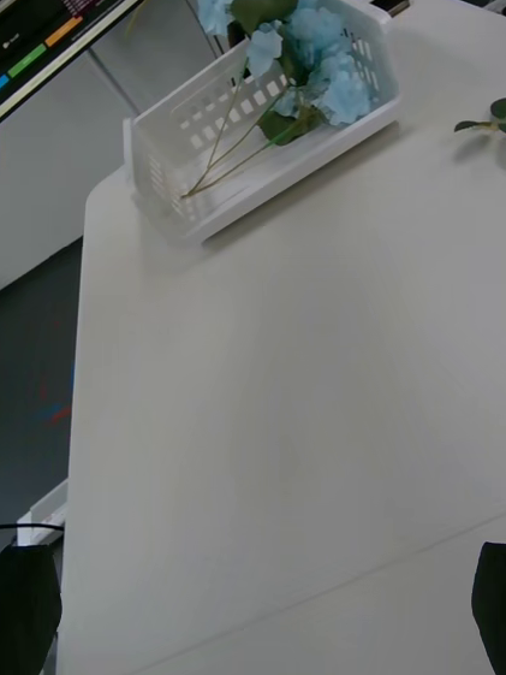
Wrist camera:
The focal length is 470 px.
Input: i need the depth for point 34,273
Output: The depth is 284.9 centimetres.
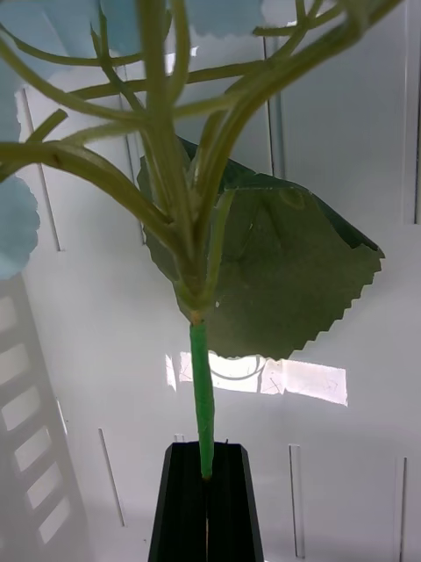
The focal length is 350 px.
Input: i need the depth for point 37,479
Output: The depth is 18.4 centimetres.
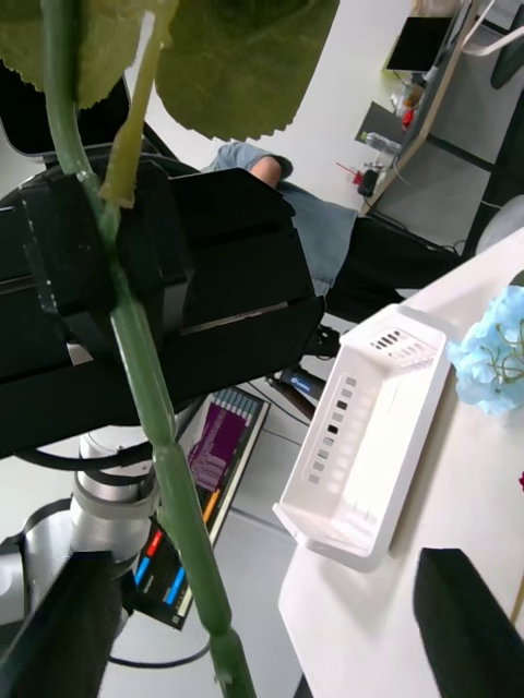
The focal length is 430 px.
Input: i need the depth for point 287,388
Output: The depth is 123.7 centimetres.
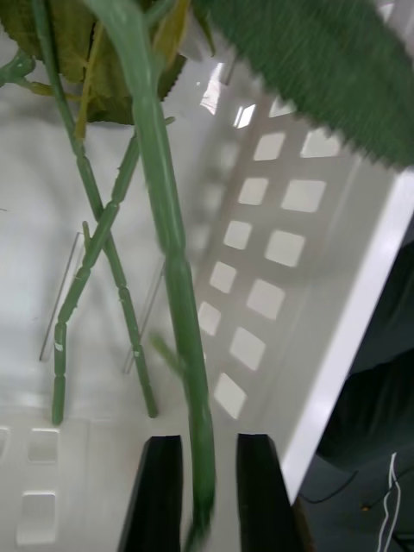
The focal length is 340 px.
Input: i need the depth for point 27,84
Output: The depth is 14.8 centimetres.
